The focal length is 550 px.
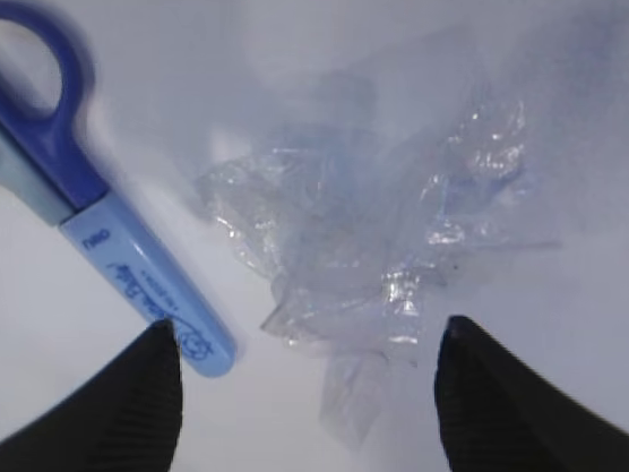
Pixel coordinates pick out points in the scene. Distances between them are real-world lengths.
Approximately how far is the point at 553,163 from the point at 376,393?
96mm

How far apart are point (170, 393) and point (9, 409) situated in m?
0.118

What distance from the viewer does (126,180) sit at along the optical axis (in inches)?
6.18

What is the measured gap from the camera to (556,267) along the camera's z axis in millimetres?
173

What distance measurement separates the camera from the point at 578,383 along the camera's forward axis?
194mm

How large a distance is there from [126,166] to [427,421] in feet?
0.440

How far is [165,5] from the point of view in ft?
0.447

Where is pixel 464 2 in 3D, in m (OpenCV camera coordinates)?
(0.037, -0.058, 0.137)

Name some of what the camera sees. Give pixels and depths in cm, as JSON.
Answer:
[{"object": "blue scissors", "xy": [84, 217], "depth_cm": 15.4}, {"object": "crumpled plastic sheet", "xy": [365, 274], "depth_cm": 17.3}]

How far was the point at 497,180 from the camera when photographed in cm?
15.9

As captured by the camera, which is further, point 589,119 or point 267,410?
point 267,410

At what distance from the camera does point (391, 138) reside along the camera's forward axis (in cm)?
15.3

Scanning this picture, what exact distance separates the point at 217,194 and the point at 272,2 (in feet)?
0.177

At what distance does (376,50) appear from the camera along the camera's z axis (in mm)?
142

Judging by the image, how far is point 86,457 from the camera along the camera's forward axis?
2.85 inches

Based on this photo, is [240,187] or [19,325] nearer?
[240,187]

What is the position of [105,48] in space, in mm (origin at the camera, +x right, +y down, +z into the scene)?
(-53, -48, 140)

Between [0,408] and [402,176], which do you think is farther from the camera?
[0,408]
